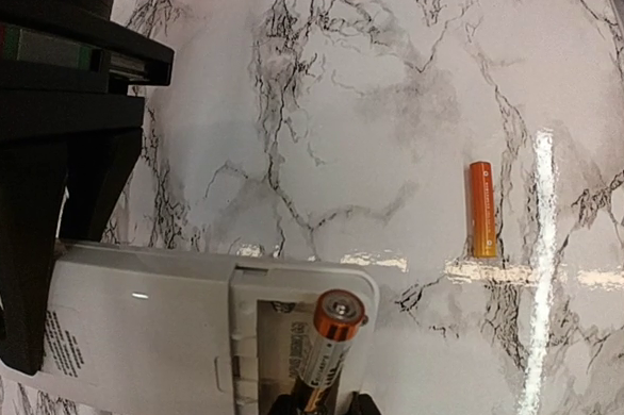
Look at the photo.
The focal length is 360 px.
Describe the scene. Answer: A black gripper holds a battery with a copper-coloured end over the open compartment of a white device. An orange battery lies to the right on a white marble-patterned surface. Another black mechanical part reaches in from the left.
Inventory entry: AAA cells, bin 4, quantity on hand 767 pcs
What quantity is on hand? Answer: 767 pcs
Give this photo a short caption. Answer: A gripper holds a battery over the open compartment of a white device on a marbled surface.
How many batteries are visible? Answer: Two batteries
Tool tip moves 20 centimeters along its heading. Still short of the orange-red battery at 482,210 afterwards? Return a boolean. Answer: false
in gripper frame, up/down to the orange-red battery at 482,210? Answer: up 3 centimeters
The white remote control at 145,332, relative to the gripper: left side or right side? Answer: left
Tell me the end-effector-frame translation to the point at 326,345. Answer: right 0 centimeters / up 3 centimeters / back 1 centimeter
